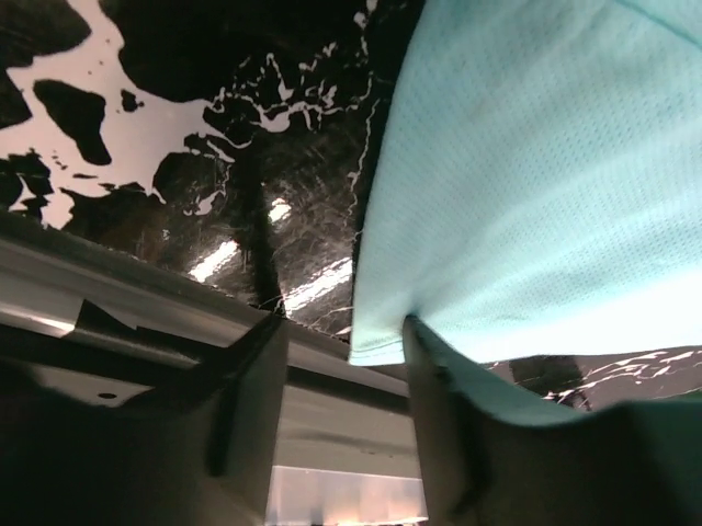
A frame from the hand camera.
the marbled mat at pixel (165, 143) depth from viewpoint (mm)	80
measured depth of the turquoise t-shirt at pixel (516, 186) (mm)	98
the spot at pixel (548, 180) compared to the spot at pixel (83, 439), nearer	spot at pixel (83, 439)
